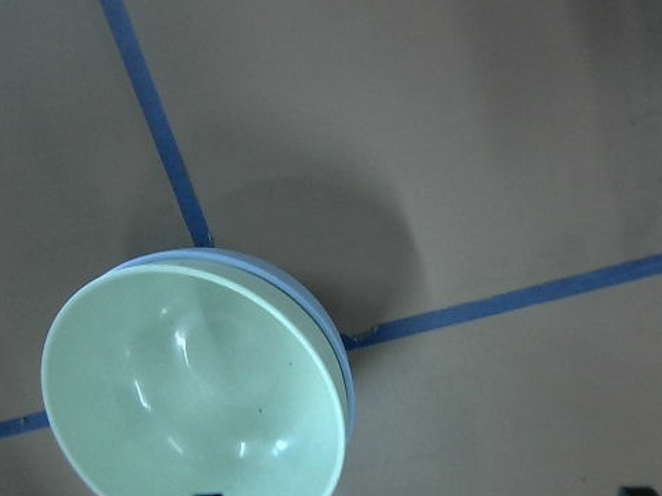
Pixel (532, 133) is how far from the camera?
=> 0.284 m
Find the distance between pixel (575, 448) and the camera.
=> 0.322 m
Taking depth into account, what's the distance between pixel (608, 295) and pixel (194, 21)?
=> 0.228 m
How much distance separates the camera from pixel (587, 390)?
=> 0.313 m
What's the camera depth reading for pixel (608, 295)?
=> 0.298 m
How far apart are pixel (434, 342) and pixel (575, 448) in real space, point to point?
=> 0.093 m
Next, the distance between pixel (546, 78) and pixel (587, 390).
=> 0.153 m
Could you estimate how far pixel (434, 342) is from the camera?
=> 0.318 m
